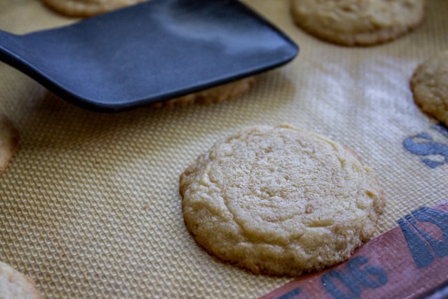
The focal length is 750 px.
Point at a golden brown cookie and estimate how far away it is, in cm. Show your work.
Location: (280, 201)
Endpoints: (180, 194), (383, 206)
Size in the image = sqrt((383 - 180)^2 + (206 - 194)^2) = 203 px
Actual size: about 7.4 cm
Depth = focal length * actual size / size in the image = 750 * 7.4 / 203 = 27.3 cm
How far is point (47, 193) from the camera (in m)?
0.287
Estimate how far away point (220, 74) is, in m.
0.322
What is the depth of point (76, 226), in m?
0.277
